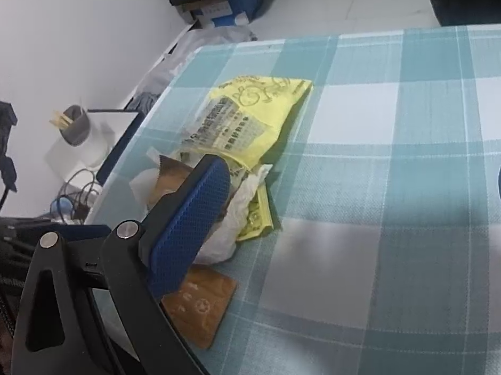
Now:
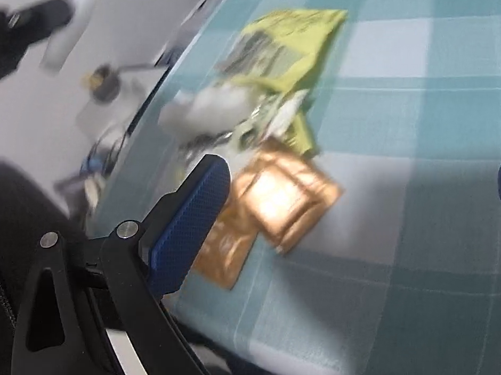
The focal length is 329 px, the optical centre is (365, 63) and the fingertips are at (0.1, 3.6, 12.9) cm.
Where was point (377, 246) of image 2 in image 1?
[349, 310]
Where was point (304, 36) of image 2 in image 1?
[268, 107]
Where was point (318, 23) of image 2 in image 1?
[283, 93]
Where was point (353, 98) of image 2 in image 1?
[321, 166]
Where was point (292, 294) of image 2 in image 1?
[269, 354]
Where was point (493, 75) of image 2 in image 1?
[461, 141]
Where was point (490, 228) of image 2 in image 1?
[460, 291]
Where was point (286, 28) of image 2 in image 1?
[251, 97]
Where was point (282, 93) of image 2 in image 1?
[245, 167]
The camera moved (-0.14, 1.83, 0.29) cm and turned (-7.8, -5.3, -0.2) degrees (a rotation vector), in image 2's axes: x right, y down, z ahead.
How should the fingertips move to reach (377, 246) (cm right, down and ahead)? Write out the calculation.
In image 1: (349, 310)
Lens distortion: too large to triangulate
Depth ≈ 17.4 cm
Right of the camera ≈ 0.7 cm
Down from the camera ≈ 10.9 cm
From the fingertips = (right, down, depth) - fingertips = (0.7, 10.9, 17.4) - (0.1, 3.6, 12.9) = (0.6, 7.3, 4.5) cm
Would the fingertips close on that exact spot? no
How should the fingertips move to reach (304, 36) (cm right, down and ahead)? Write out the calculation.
In image 1: (268, 107)
Lens distortion: too large to triangulate
Depth ≈ 29.2 cm
Right of the camera = (x - centre x) × depth / focal length = (304 - 365) × 29.2 / 329 = -5.4 cm
Down from the camera = (y - centre y) × depth / focal length = (36 - 63) × 29.2 / 329 = -2.4 cm
From the fingertips = (right, down, depth) - fingertips = (-5.4, -2.4, 29.2) - (0.1, 3.6, 12.9) = (-5.5, -6.0, 16.3) cm
Would the fingertips close on that exact spot? no
